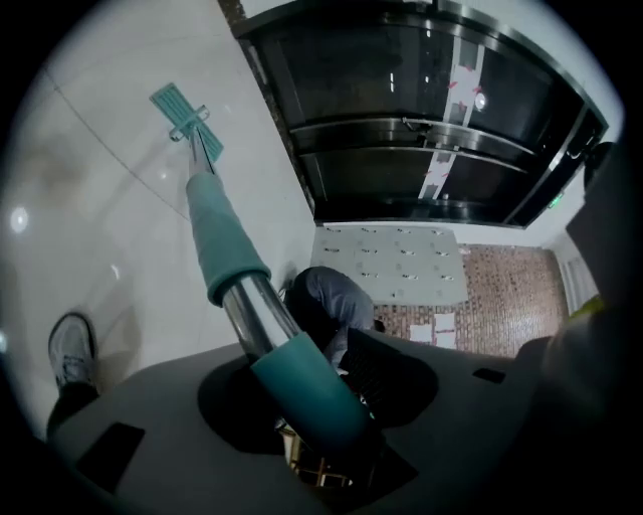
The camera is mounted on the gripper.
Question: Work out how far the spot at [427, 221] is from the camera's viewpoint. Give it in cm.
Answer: Around 153.0 cm

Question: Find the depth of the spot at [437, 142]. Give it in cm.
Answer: Around 86.6 cm

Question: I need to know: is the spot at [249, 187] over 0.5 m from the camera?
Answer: Yep

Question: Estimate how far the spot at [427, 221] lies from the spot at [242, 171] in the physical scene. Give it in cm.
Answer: Around 184.3 cm

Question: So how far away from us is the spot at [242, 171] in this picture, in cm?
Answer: Around 64.5 cm

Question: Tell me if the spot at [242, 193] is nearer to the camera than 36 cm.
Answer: Nope

